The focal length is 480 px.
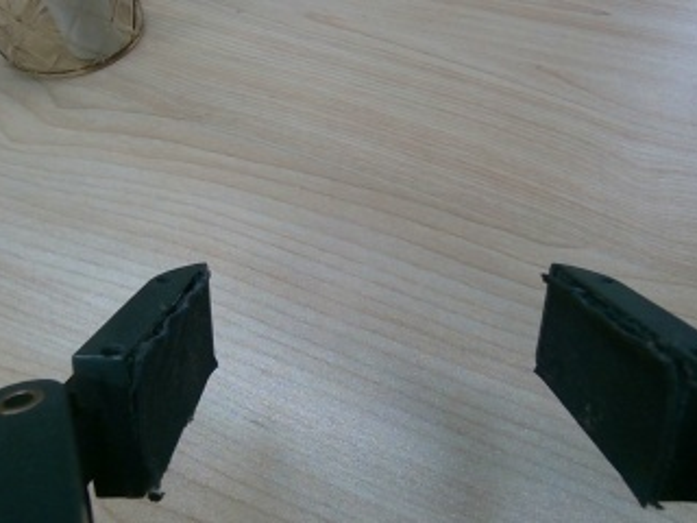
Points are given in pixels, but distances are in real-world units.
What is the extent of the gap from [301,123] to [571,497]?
160 mm

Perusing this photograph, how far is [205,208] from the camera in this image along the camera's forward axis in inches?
6.83

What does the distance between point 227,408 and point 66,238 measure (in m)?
0.090

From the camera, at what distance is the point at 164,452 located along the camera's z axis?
0.239 feet

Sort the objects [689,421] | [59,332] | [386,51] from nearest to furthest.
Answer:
[689,421] → [59,332] → [386,51]

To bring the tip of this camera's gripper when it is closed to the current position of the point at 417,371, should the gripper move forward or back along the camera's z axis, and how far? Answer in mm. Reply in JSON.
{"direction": "forward", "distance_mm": 28}

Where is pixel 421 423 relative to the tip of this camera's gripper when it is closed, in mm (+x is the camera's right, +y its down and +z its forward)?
(15, 39, 19)

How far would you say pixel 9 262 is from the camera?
0.529ft

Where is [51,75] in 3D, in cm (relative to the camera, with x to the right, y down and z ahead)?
(-13.8, -8.7, 21.4)

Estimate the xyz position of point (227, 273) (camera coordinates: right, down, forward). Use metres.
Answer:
(-0.041, 0.004, 0.158)

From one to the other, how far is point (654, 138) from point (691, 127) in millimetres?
18

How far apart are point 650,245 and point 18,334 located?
211 mm

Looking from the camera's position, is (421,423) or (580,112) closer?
(421,423)

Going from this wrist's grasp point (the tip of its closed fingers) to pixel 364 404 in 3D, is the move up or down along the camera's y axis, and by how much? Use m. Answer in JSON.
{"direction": "down", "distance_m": 0.034}

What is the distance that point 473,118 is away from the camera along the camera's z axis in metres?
0.199

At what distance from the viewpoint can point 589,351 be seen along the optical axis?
3.14 inches

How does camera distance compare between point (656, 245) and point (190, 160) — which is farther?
point (190, 160)

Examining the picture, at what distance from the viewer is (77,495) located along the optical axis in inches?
1.85

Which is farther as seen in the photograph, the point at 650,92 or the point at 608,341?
the point at 650,92

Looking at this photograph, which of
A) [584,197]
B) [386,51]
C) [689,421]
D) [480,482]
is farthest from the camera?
[386,51]

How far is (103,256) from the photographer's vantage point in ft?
0.533

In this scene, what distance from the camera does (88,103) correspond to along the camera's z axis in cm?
20.6

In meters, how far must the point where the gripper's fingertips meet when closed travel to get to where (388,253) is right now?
0.051

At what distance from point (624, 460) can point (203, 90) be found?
0.671 feet

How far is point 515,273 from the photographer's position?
0.158 m

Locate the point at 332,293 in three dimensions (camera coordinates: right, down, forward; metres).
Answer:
(-0.005, 0.010, 0.154)

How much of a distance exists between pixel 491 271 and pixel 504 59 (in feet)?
0.385
